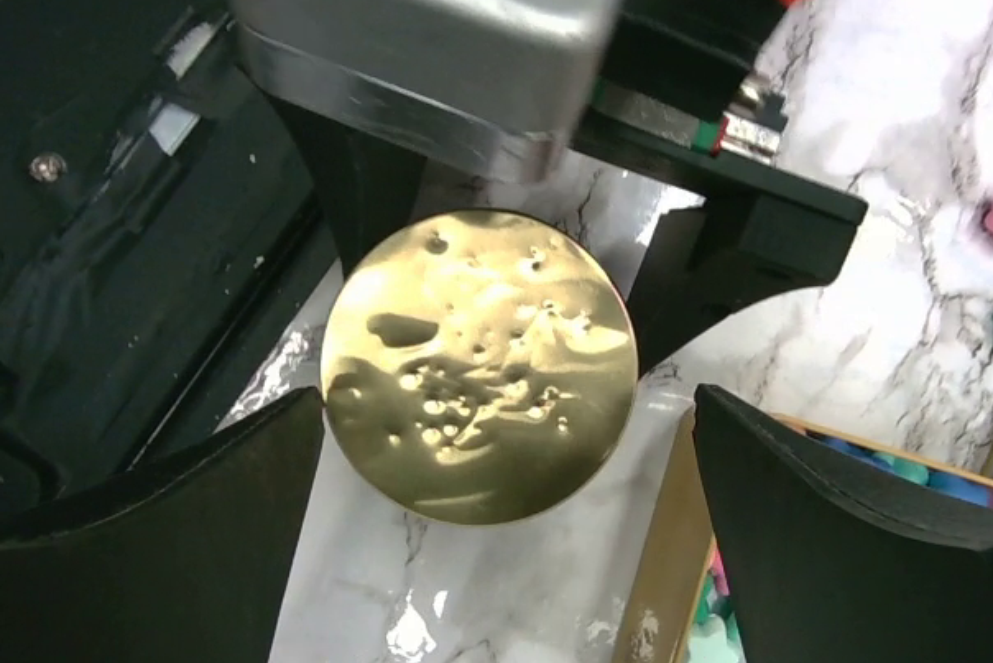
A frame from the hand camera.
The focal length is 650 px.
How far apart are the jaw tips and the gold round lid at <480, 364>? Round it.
around 2 cm
